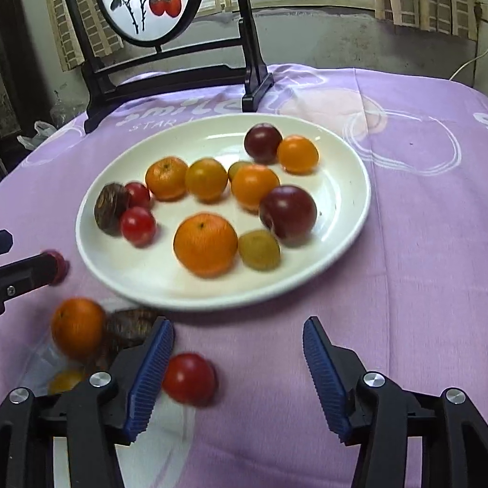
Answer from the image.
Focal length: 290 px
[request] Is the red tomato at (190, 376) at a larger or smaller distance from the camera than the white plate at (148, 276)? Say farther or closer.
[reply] closer
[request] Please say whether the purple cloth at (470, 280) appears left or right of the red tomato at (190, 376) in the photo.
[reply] right
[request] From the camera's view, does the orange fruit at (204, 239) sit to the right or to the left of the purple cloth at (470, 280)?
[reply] left
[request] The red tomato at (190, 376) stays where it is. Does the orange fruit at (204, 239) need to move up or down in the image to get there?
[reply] down
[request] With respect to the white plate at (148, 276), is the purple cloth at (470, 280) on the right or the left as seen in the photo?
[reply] right
